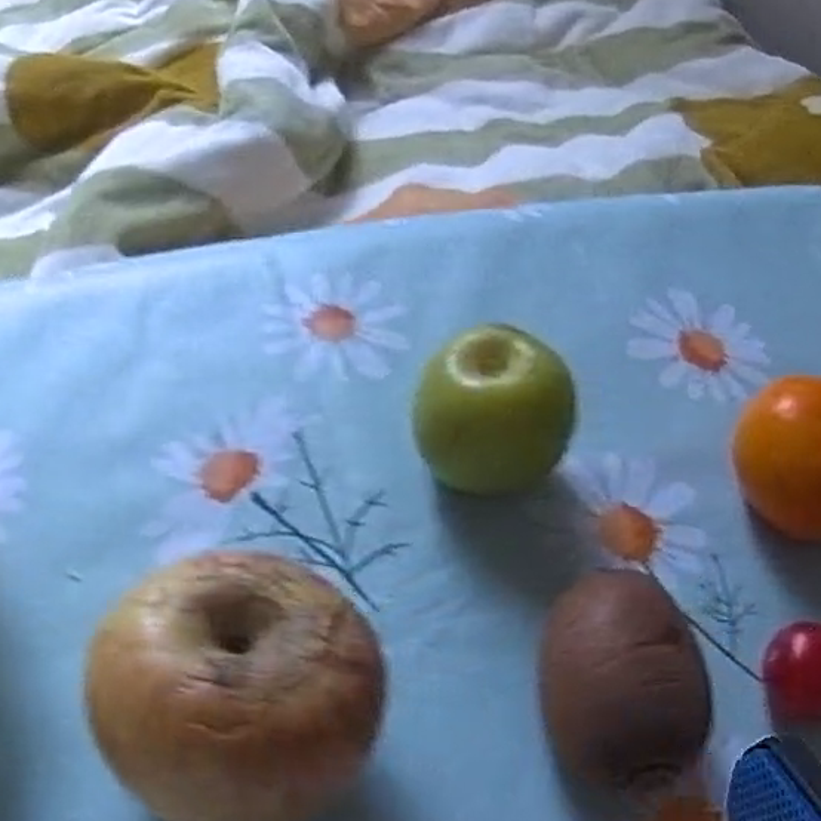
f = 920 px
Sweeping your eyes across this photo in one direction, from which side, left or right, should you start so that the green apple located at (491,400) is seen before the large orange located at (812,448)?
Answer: Left
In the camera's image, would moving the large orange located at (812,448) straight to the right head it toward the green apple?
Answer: No
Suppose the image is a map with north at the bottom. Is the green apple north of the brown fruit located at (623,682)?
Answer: No
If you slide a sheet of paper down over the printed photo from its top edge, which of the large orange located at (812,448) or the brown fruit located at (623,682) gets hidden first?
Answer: The large orange
